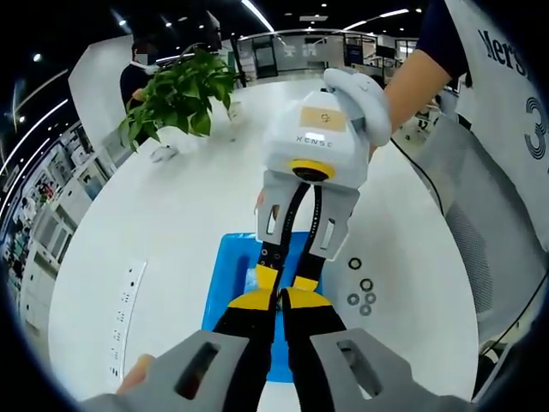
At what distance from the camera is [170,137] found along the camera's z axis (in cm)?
73.1

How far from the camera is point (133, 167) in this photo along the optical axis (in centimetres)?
60.3

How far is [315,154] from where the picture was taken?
9.2 cm

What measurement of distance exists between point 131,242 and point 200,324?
26.6cm

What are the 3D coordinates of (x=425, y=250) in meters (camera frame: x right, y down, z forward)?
(0.233, 0.069, 0.208)

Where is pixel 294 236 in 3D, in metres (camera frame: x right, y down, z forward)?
(0.021, 0.036, 0.214)

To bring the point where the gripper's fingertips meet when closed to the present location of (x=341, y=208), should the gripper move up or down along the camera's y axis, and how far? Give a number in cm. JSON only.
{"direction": "up", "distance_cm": 5.7}

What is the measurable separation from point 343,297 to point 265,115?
0.692 metres

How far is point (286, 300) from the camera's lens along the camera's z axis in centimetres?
9.6

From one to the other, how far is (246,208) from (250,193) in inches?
1.55

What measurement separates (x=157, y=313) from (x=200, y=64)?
1.990ft

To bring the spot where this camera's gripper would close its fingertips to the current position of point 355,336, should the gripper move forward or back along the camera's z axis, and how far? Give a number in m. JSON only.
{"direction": "back", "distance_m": 0.065}

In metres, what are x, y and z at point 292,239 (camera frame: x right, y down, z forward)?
(0.018, 0.040, 0.218)

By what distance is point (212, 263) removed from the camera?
0.840 ft

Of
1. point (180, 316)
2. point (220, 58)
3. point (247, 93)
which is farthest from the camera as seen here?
point (247, 93)

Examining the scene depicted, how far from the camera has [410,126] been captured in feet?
6.530

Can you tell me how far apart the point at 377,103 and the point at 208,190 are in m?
0.369

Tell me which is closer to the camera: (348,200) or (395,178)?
(348,200)

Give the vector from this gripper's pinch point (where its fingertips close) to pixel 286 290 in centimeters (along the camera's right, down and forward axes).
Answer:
(0.3, -0.2, -0.3)

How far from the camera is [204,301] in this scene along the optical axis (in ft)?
0.700

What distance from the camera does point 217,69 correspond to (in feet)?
1.270

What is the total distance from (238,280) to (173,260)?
132mm

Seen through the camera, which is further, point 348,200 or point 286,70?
point 286,70

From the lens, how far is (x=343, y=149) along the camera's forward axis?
0.284 ft

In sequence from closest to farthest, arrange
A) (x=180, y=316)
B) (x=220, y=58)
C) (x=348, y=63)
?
(x=180, y=316) → (x=220, y=58) → (x=348, y=63)

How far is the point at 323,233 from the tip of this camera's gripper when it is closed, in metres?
0.059

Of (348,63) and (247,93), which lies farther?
(348,63)
